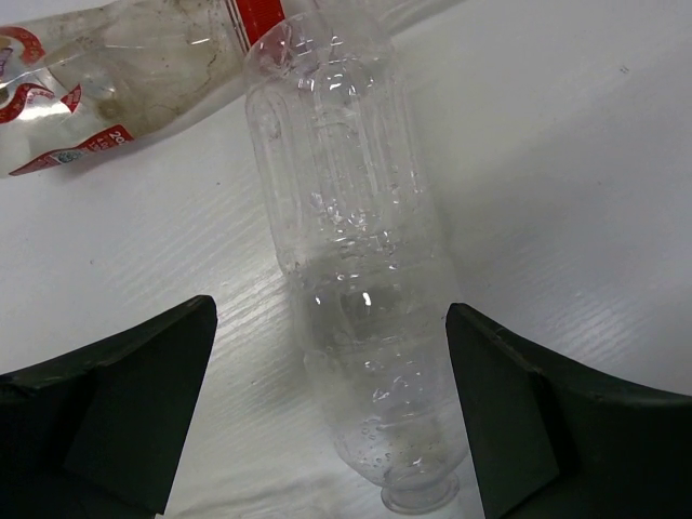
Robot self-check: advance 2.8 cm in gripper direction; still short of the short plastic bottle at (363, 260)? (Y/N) Y
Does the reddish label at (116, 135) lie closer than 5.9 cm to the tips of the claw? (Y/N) N
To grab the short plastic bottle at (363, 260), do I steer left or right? right
